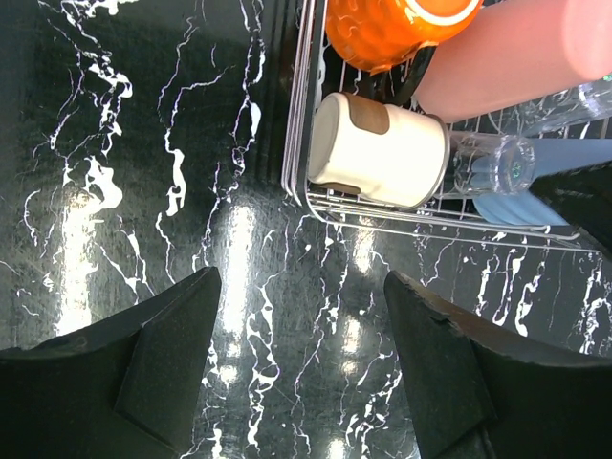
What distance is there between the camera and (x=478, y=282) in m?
0.425

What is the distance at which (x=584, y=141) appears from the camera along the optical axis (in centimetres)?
29.1

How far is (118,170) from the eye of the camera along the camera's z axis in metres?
0.279

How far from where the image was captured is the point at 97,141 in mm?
272

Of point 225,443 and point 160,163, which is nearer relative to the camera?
point 160,163

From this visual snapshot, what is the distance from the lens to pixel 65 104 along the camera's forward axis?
0.262 m

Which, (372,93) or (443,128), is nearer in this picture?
(443,128)

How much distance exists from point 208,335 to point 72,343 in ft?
0.216

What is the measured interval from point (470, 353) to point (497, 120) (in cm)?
35.7

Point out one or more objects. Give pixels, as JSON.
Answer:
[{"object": "rack", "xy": [298, 123]}]

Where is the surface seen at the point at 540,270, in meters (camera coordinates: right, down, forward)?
(0.290, 0.046, 0.459)

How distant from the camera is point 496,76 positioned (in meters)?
0.257

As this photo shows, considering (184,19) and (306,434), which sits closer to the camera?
(184,19)

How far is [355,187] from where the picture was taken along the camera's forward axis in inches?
10.49

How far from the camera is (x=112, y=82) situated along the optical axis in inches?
10.63

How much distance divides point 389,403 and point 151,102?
14.66 inches

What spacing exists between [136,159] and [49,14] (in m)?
0.108

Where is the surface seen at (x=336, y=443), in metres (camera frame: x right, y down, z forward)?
(0.030, 0.219, 0.386)
